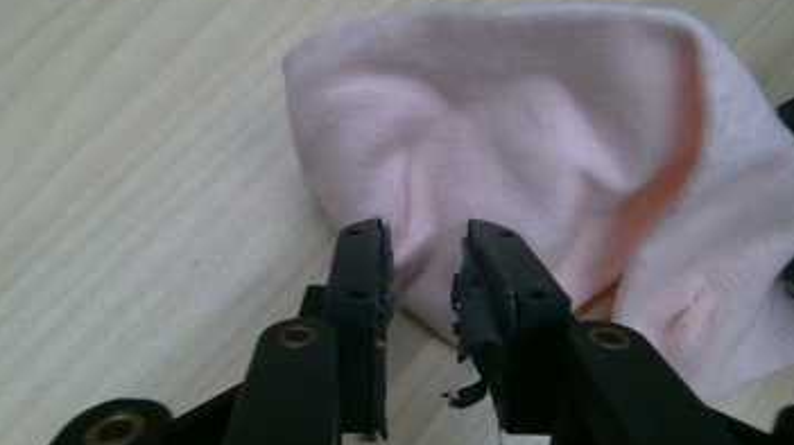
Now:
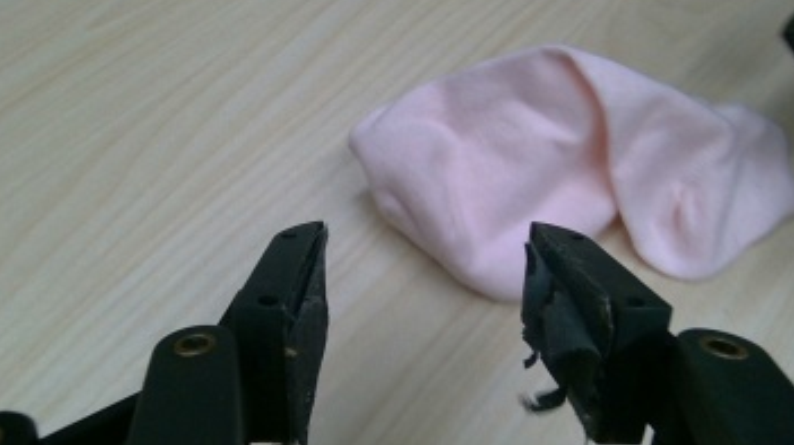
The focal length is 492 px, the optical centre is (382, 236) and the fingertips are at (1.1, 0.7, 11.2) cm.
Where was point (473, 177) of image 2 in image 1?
[450, 176]
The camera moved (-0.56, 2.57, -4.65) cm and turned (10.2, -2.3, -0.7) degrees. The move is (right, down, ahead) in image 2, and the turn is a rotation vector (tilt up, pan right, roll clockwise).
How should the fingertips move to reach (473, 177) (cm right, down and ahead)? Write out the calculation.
In image 1: (450, 176)
Lens distortion: small
With the camera's turn undone = (450, 176) rotated by (-10.2, 2.3, 0.7) degrees = (470, 265)
Disparity in y = 265 - 177 = 88 px
Pixels from centre = 265 - 236 = 29 px
Depth = (focal length · move down - pixels from centre · move ahead) / disparity = (492 · 2.57 - 29 · (-4.65)) / 88 = (1264.44 - (-134.85)) / 88 = 1399.29 / 88 = 15.9 cm
Right of the camera = (x - centre x) · depth / focal length = (473 - 382) · 15.9 / 492 = 2.9 cm
Down from the camera = (y - centre y) · depth / focal length = (177 - 236) · 15.9 / 492 = -1.9 cm
From the fingertips = (right, down, depth) - fingertips = (2.9, -1.9, 15.9) - (1.1, 0.7, 11.2) = (1.8, -2.6, 4.7) cm
Between the fingers? no
